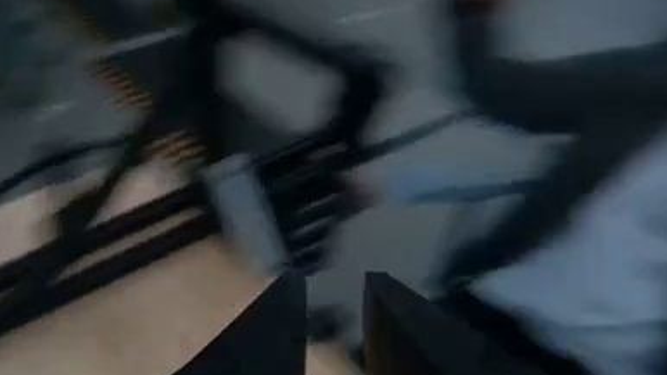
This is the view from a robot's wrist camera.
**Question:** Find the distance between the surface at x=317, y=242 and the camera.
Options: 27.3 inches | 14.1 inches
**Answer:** 27.3 inches

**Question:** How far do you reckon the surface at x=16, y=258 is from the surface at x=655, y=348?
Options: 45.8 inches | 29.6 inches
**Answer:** 29.6 inches

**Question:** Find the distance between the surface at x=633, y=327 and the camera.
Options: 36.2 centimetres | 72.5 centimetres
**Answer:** 72.5 centimetres

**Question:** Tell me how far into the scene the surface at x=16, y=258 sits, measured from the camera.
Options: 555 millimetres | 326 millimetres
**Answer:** 555 millimetres

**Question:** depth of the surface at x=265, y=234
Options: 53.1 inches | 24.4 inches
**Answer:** 24.4 inches

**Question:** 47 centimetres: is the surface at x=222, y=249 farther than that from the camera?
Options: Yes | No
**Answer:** Yes

